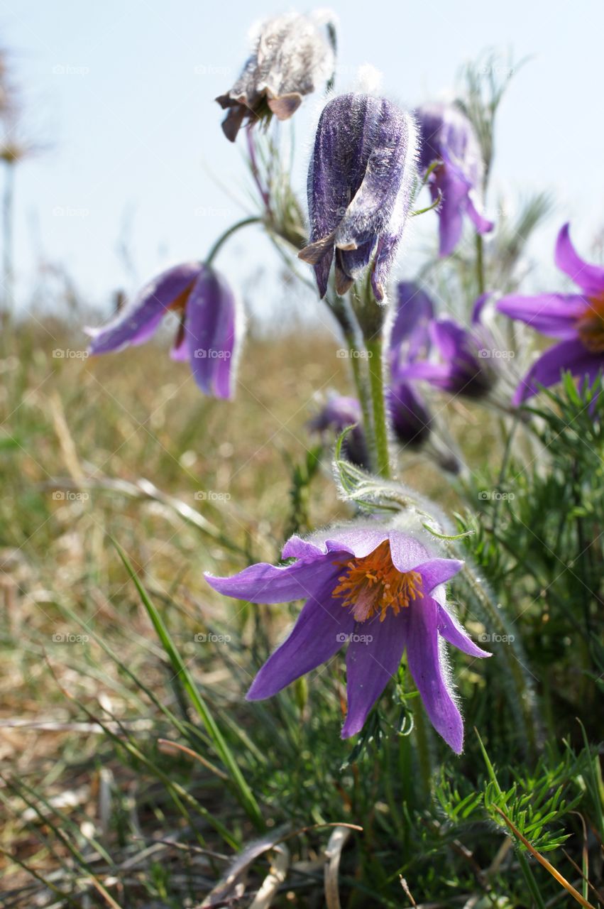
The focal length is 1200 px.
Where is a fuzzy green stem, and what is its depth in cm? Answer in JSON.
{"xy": [379, 405], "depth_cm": 26.8}
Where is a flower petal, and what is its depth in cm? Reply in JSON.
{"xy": [432, 672], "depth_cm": 23.6}
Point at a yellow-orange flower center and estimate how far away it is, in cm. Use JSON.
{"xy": [376, 585], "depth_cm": 25.3}
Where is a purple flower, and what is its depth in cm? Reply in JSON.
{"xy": [366, 616], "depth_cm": 24.5}
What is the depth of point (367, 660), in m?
0.247
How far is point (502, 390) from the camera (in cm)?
35.5
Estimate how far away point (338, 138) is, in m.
0.243
